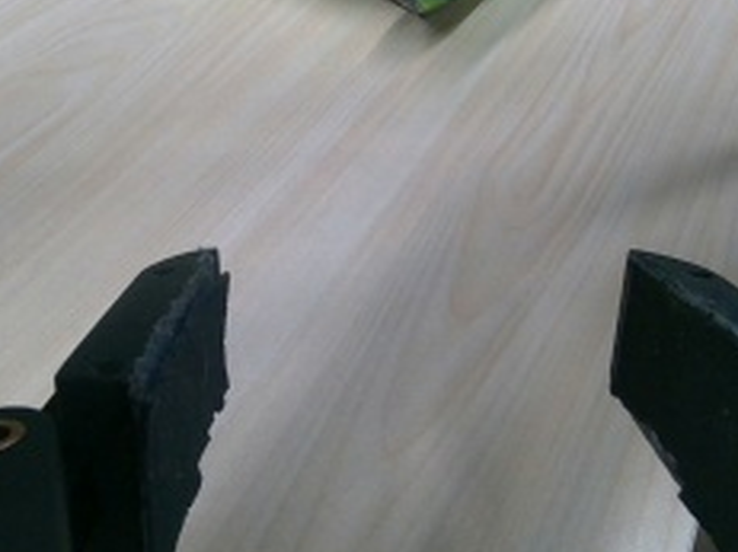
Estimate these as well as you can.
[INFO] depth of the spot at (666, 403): 0.092 m
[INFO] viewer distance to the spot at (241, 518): 0.153 m
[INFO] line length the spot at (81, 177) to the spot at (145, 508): 0.172 m
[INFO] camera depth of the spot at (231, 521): 0.152 m
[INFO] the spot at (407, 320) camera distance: 0.186 m
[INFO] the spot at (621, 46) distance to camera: 0.268 m
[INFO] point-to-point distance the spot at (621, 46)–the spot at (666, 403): 0.214 m
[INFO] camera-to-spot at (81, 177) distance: 0.219 m
